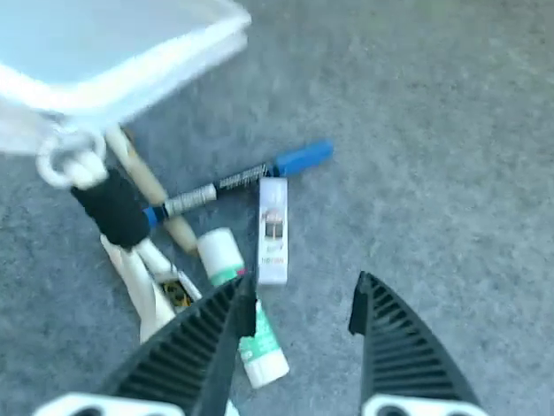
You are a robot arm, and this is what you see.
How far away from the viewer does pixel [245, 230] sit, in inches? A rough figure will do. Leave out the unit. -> 9
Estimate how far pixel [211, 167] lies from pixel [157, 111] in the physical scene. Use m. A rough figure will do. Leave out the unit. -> 0.05
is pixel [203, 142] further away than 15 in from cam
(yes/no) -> No
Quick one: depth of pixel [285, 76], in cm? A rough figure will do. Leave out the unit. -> 28
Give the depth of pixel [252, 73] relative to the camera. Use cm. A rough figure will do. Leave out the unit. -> 28
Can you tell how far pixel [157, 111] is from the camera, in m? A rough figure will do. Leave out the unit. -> 0.26
